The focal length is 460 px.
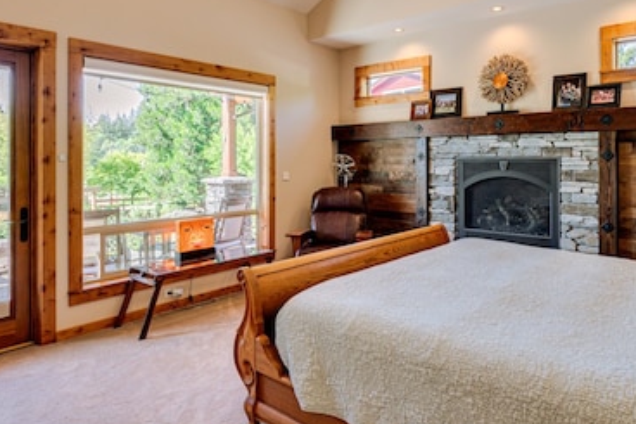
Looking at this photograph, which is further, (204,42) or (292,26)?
(292,26)

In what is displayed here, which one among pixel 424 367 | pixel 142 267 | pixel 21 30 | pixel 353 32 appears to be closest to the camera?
pixel 424 367

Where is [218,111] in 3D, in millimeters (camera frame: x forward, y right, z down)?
(4897, -1042, -1083)

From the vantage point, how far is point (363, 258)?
9.17 feet

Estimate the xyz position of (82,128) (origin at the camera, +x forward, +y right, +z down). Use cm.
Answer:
(378, -187, -68)

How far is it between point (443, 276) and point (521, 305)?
0.54 metres

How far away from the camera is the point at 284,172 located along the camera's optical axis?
17.7 feet

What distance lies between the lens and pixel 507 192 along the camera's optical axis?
15.0 ft

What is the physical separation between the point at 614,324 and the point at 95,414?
103 inches

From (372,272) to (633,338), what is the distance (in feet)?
4.10

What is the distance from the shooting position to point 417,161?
5.12m

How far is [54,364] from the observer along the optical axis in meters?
3.42

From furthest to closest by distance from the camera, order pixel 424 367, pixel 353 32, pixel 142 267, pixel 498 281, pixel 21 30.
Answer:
pixel 353 32 → pixel 142 267 → pixel 21 30 → pixel 498 281 → pixel 424 367

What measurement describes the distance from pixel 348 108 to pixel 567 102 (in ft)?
8.80

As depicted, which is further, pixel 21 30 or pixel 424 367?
pixel 21 30

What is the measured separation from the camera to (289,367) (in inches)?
85.5

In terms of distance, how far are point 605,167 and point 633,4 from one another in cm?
142

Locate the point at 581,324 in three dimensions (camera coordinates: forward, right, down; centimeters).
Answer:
(180, 103, 43)

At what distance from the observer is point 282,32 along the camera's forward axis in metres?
5.14

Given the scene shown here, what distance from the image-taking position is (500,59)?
14.4ft

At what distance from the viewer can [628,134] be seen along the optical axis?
148 inches

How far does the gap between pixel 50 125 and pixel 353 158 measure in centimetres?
334
